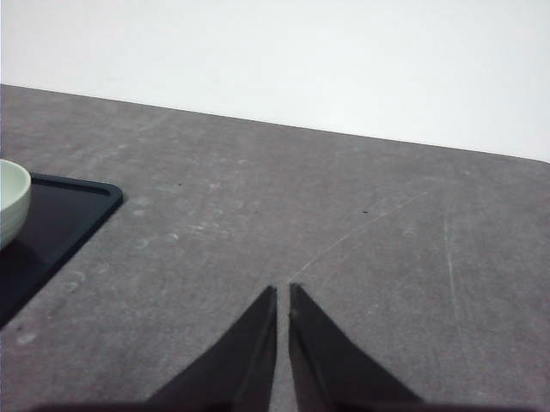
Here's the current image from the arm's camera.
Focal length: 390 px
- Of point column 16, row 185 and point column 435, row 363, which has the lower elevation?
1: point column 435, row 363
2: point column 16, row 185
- 1: point column 435, row 363
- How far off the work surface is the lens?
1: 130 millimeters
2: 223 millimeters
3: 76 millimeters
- 2: 223 millimeters
